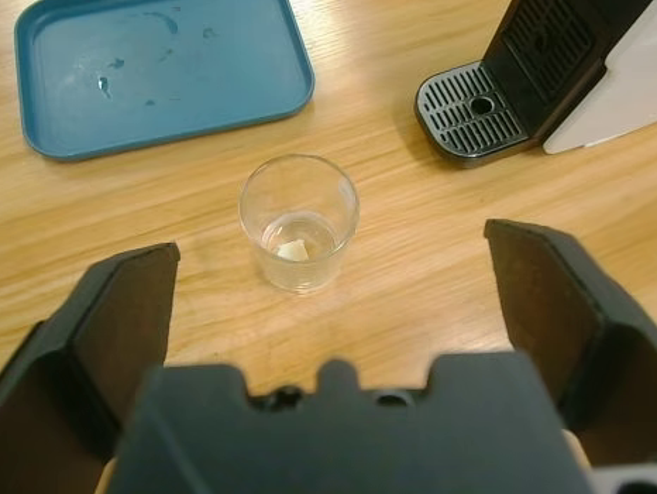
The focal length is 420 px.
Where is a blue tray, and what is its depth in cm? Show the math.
Pixel: (141, 64)
Edges: (19, 87), (297, 32)
Span in the image = sqrt((297 - 19)^2 + (87 - 32)^2) = 283 px
Actual span: about 24.2 cm
Depth = focal length * actual span / span in the image = 420 * 24.2 / 283 = 35.9 cm
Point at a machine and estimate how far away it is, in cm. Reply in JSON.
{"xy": [636, 9], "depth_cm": 22.3}
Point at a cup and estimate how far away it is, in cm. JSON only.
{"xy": [298, 206], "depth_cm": 33.7}
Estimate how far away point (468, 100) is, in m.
0.348
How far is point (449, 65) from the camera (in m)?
0.387
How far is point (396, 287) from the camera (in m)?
0.323
